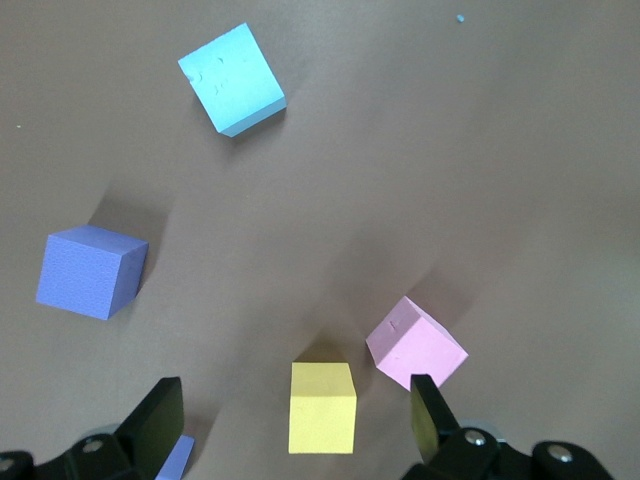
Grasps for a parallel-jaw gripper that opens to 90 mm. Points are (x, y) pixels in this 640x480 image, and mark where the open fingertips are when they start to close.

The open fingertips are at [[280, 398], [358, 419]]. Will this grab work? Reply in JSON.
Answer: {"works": true}

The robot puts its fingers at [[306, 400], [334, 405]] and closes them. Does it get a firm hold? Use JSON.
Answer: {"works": false, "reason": "too_narrow"}

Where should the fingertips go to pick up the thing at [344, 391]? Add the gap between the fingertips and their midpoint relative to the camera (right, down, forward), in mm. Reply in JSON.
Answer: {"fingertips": [[279, 405], [360, 406]], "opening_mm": 81, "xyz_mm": [-2, 162, 382]}

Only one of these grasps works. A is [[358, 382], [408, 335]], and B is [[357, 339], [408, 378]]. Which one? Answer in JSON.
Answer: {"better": "B", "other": "finger_hits_object"}

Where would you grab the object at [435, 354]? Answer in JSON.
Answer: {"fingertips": [[381, 376], [442, 311]]}

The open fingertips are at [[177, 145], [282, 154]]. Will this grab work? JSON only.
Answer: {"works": false, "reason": "slips"}

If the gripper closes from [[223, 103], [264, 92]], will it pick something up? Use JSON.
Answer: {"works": false, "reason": "too_narrow"}

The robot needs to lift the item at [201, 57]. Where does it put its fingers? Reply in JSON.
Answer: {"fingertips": [[196, 110], [280, 63]]}

